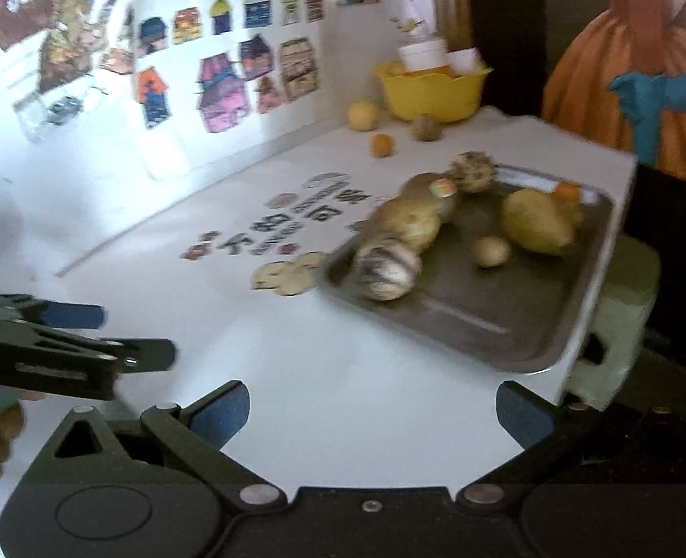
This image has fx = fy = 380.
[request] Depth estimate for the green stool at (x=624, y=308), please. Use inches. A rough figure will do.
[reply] The green stool at (x=624, y=308) sits about 25 in away.
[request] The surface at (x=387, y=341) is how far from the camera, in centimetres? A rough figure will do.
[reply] Its depth is about 27 cm.
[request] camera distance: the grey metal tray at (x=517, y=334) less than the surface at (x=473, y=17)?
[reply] Yes.
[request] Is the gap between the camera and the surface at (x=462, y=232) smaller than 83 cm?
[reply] Yes.
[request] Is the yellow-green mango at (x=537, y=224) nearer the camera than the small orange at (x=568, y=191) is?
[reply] Yes.
